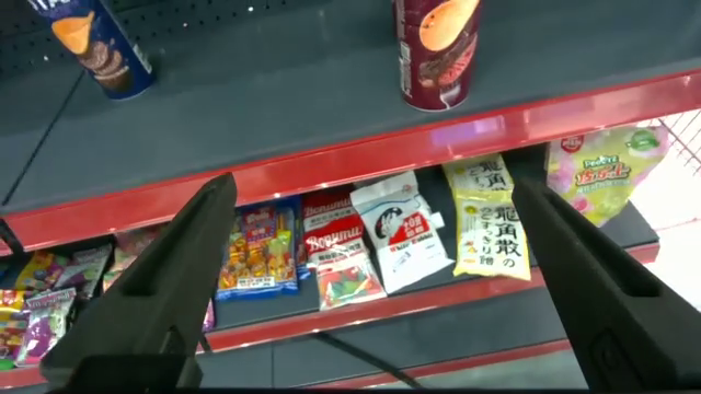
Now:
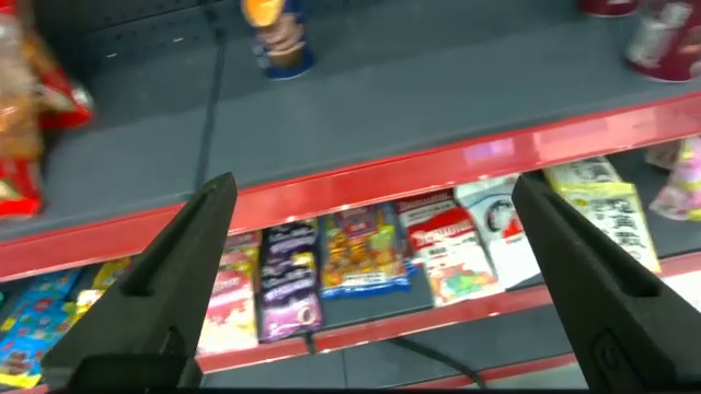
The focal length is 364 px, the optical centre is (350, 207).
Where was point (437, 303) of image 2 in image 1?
[322, 307]
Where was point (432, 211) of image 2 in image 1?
[331, 217]
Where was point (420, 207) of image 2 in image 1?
[322, 213]
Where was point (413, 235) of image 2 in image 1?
[307, 241]
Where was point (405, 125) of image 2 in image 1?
[190, 150]
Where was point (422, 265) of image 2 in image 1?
[314, 269]
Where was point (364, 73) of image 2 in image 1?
[186, 96]
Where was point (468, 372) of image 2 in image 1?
[391, 370]
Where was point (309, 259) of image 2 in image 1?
hidden
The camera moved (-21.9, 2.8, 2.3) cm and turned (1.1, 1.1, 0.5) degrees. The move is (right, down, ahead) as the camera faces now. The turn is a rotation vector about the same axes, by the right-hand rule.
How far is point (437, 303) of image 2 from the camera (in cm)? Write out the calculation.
Same point in image 1: (322, 307)
Lens distortion: small
Corrected for the turn = (322, 307) rotated by (-1.1, -1.1, -0.5) degrees = (316, 315)
Disparity in x = 316 − 437 = -121 px
Pixels from centre = 316 − 350 = -34 px
Depth = (focal length × move right − pixels from centre × move ahead) / disparity = (364 × (-21.9) − (-34) × 2.3) / (-121) = (-7971.6 − (-78.2)) / (-121) = -7893.4 / (-121) = 65.2 cm
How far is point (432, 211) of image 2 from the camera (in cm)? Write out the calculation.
Same point in image 1: (331, 217)
Lens distortion: small
Corrected for the turn = (331, 217) rotated by (-1.1, -1.1, -0.5) degrees = (324, 224)
Disparity in x = 324 − 432 = -108 px
Pixels from centre = 324 − 350 = -26 px
Depth = (focal length × move right − pixels from centre × move ahead) / disparity = (364 × (-21.9) − (-26) × 2.3) / (-108) = (-7971.6 − (-59.8)) / (-108) = -7911.8 / (-108) = 73.3 cm
